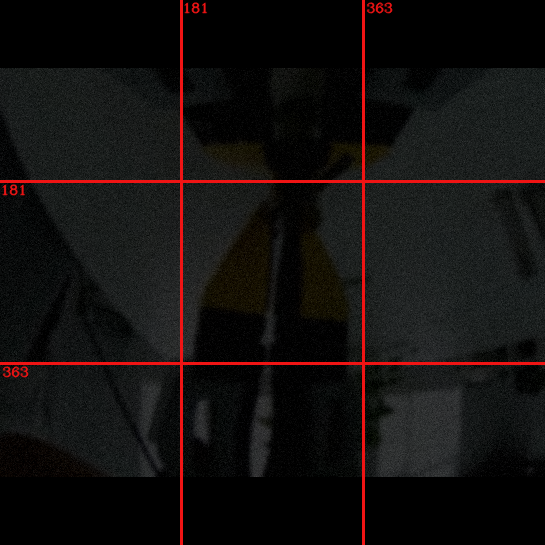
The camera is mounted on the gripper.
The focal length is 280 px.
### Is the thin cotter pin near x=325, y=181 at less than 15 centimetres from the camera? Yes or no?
Yes.

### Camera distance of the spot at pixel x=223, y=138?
8.2 centimetres.

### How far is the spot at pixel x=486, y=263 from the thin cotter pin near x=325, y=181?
25.3 centimetres.

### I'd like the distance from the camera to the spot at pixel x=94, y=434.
166.6 centimetres.

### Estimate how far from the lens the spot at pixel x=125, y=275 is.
32.6 centimetres.

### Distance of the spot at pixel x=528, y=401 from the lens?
292.0 centimetres.

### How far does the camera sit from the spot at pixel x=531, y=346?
215.3 centimetres.

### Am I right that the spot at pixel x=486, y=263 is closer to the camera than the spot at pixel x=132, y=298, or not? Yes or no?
Yes.

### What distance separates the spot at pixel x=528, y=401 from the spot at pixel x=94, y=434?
627.7 centimetres.

